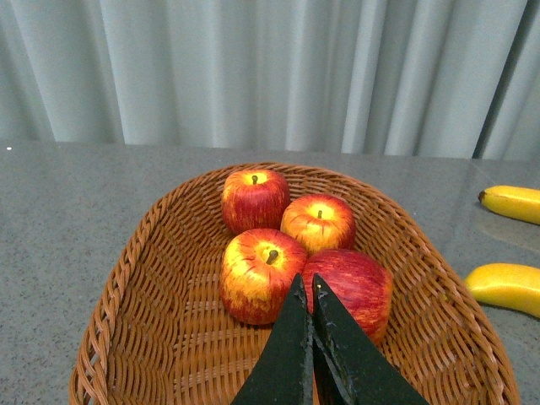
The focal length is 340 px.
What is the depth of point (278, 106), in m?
0.607
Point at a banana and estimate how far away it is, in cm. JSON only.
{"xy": [501, 284], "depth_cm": 28.9}
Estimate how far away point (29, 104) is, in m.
0.637
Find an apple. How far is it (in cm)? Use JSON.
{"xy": [263, 259], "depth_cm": 25.3}
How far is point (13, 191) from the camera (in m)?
0.458
